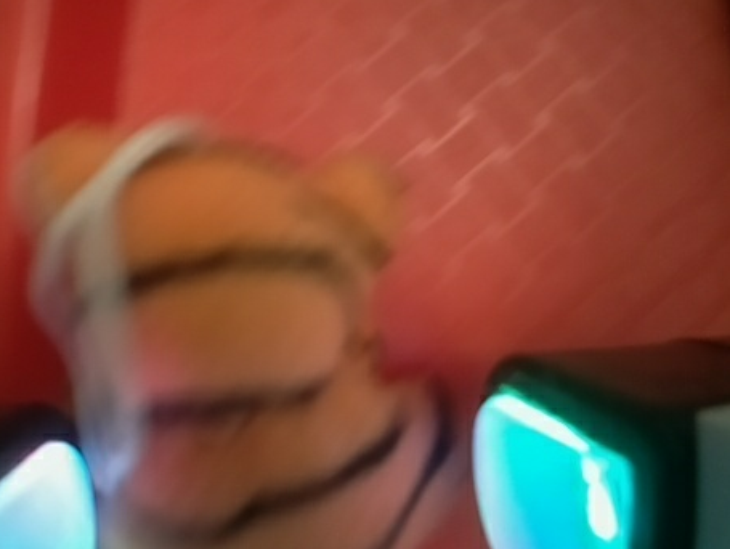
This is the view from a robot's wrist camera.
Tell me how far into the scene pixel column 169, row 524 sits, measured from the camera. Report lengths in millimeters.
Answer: 46
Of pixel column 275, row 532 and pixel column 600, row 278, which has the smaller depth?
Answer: pixel column 275, row 532
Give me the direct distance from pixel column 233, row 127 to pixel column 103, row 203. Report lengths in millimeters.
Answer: 38
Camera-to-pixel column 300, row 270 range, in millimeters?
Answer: 49
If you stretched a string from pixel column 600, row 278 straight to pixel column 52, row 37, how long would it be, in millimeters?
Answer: 85
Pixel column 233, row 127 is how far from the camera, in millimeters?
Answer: 78
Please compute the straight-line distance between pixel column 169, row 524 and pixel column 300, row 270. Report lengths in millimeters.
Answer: 26
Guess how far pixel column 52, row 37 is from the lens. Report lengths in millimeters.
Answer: 61
